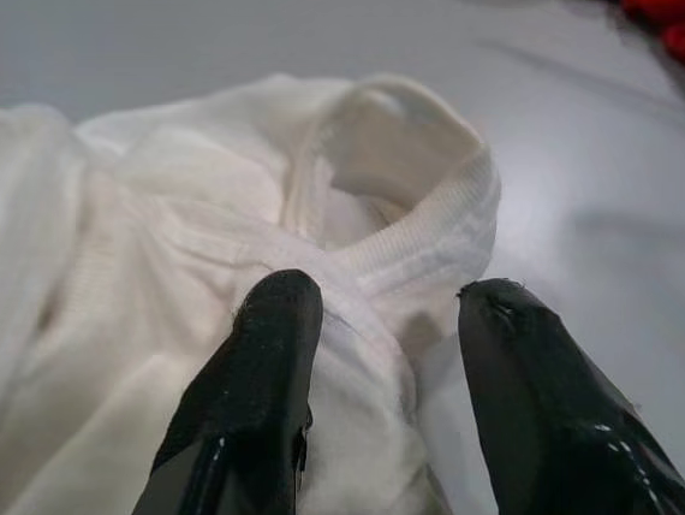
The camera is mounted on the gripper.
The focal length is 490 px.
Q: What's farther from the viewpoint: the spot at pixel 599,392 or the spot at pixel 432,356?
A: the spot at pixel 432,356
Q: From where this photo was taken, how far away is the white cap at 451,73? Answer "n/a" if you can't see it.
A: n/a
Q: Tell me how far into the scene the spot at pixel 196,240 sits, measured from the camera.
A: ~12.3 cm
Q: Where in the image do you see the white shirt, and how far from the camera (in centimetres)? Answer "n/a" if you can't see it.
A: 202,260, 12.1 cm
